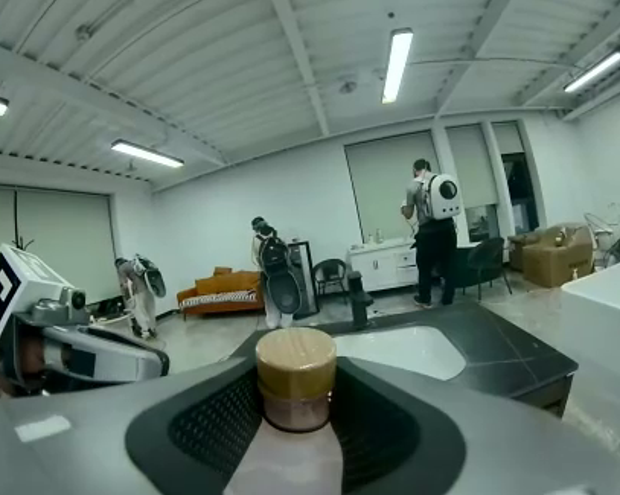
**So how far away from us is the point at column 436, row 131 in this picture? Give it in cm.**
342.6 centimetres

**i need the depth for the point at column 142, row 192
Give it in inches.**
158.6 inches

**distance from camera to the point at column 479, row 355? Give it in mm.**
421 millimetres

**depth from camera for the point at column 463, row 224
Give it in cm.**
341.7 centimetres

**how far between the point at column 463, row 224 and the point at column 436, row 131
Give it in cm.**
163.9 centimetres

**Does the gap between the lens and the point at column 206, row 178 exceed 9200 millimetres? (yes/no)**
no

